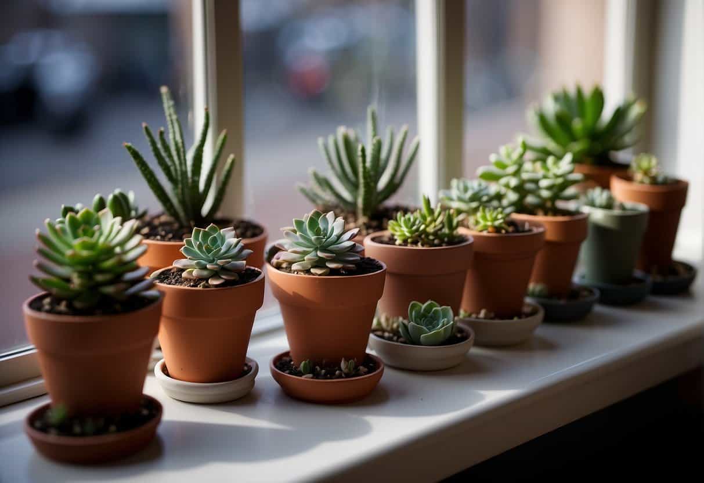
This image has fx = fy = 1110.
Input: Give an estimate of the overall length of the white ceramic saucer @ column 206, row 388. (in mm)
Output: 80
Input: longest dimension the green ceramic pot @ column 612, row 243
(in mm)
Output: 97
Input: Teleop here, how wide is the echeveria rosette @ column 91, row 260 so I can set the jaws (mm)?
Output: 92
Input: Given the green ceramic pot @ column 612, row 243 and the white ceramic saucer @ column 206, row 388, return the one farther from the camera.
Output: green ceramic pot
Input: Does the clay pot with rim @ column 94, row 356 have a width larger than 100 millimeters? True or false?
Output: False
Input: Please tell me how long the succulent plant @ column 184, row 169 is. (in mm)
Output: 139
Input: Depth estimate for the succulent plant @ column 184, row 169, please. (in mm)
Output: 1068
